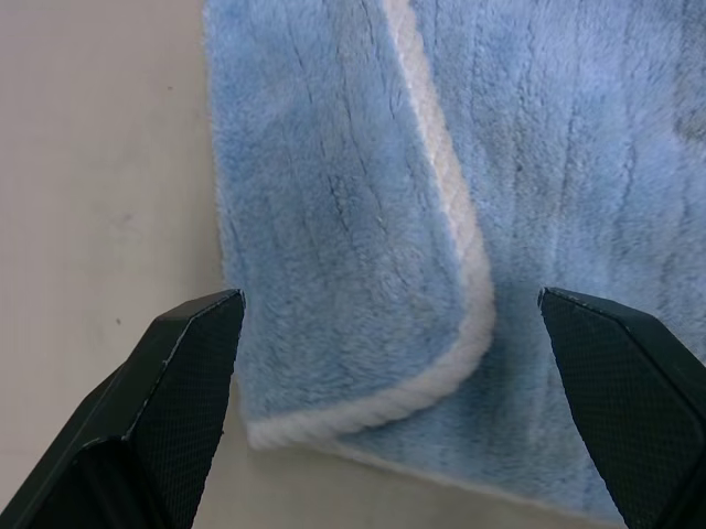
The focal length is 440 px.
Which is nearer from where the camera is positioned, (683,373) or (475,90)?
(683,373)

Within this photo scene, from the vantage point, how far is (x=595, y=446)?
0.079 meters

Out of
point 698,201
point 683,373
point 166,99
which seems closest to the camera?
point 683,373

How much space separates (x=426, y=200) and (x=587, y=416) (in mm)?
59

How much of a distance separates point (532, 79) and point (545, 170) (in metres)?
0.024

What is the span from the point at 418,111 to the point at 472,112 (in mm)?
14

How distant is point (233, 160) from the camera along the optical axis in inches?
5.31

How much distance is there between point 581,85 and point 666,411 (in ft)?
0.268

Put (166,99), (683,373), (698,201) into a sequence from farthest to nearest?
(166,99)
(698,201)
(683,373)

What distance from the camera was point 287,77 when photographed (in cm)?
13.2

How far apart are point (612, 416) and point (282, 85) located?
0.120 meters

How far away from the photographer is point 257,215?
0.427 ft

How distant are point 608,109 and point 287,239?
9.0cm

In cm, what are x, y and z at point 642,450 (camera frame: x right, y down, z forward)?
(4.5, 2.9, 6.7)

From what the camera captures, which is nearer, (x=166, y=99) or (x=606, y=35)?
(x=606, y=35)

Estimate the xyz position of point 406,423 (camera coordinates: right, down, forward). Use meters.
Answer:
(0.014, 0.040, 0.110)

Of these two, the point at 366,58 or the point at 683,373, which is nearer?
the point at 683,373

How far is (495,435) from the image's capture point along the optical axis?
103 mm

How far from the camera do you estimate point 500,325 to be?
0.106 m

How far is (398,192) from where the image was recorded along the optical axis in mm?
113

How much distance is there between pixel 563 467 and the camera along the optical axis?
3.87 inches

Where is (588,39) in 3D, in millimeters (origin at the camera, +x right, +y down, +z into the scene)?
(59, -57, 108)

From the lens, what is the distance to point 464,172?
11.2cm
